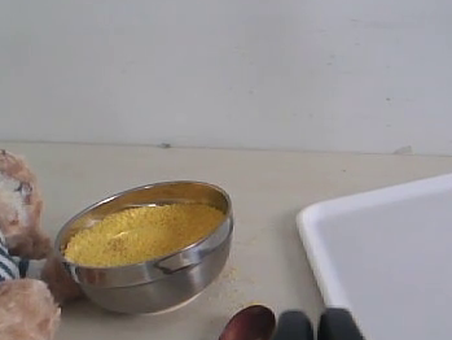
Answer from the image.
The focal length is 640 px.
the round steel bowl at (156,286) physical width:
12.4 centimetres.
